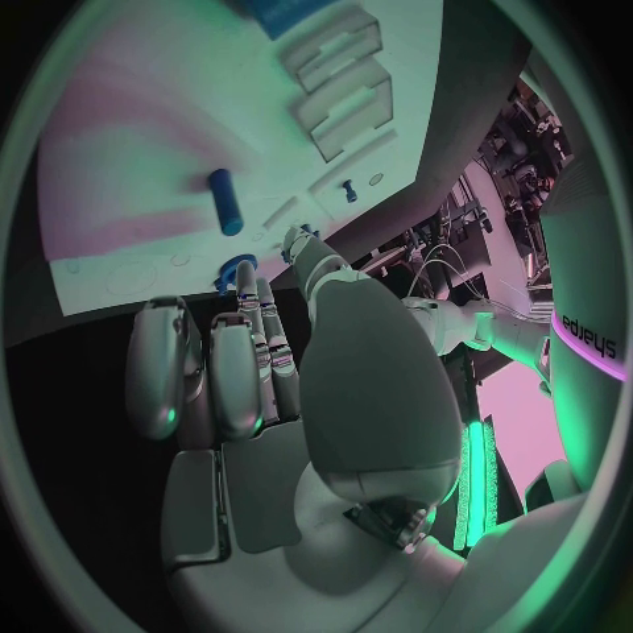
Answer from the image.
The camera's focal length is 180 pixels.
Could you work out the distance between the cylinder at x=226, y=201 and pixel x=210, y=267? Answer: 6.0 inches.
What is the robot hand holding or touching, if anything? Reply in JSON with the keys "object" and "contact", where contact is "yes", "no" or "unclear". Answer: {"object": "small blue part near the fingertips", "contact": "unclear"}
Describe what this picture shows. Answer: A fisheye view shows a grey robotic hand reaching towards a pale work surface that holds small blue parts and clear plastic pieces, with another robot's body and cluttered equipment off to the right.
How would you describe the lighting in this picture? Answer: The scene is fairly dim, with a green and pink tint over it.
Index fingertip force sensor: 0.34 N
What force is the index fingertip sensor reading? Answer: 0.34 N
